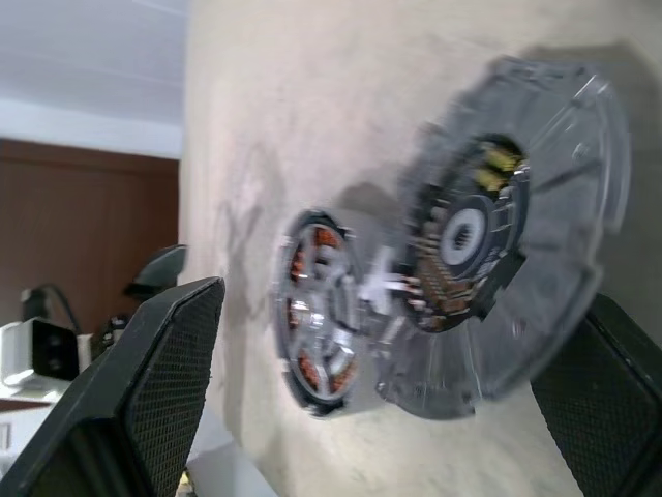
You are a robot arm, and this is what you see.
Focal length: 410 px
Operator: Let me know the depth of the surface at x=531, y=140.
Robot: about 9.2 cm
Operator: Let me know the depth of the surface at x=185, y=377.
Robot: about 7.7 cm
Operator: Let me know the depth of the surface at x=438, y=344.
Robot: about 10.2 cm
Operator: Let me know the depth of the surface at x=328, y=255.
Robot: about 17.8 cm
